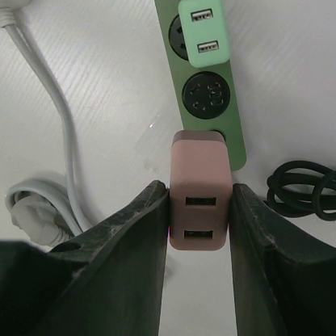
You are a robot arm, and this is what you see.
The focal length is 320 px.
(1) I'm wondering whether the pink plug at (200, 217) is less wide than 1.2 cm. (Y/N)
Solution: N.
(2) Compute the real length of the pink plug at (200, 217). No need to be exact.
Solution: 5 cm.
